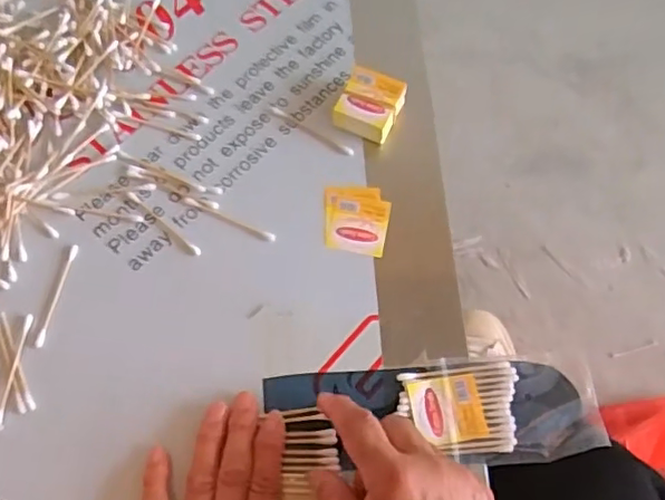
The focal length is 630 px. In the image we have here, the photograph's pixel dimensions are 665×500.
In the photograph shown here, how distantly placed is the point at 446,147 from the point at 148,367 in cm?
66.6

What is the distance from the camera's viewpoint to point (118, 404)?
38.9 centimetres

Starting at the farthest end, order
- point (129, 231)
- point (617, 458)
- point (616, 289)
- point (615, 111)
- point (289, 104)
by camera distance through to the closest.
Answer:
point (615, 111) > point (616, 289) > point (289, 104) > point (129, 231) > point (617, 458)

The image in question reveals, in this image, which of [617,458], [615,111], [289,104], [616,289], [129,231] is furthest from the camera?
[615,111]

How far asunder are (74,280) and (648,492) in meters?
0.38

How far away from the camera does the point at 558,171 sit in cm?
97.3

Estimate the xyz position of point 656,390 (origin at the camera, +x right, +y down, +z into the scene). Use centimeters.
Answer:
(43.0, 18.6, 83.3)

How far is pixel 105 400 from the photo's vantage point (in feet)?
1.28

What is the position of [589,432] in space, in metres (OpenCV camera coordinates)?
(0.154, 0.109, 0.376)

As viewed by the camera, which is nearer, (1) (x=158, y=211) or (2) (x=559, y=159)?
(1) (x=158, y=211)

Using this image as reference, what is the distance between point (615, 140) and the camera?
1.00 metres

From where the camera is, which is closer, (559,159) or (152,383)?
(152,383)

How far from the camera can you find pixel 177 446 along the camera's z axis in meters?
0.38

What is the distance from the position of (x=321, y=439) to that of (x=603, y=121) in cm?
84.2

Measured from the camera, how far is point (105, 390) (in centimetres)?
39.2

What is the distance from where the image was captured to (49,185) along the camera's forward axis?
0.44 metres

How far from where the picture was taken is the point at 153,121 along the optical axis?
47.4cm

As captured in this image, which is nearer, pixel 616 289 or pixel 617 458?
pixel 617 458

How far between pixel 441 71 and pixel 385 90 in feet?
1.79

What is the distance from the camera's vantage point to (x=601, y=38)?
108.5cm

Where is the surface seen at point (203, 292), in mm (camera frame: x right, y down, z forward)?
(-87, 29, 422)

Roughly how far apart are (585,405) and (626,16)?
3.028 feet

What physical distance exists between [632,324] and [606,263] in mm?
94
